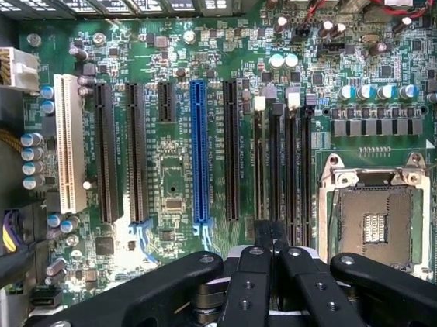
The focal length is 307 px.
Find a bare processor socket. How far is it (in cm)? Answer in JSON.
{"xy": [377, 226], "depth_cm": 20.7}
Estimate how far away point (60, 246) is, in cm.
20.4
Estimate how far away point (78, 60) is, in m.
0.20
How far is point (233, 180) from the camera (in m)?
0.20
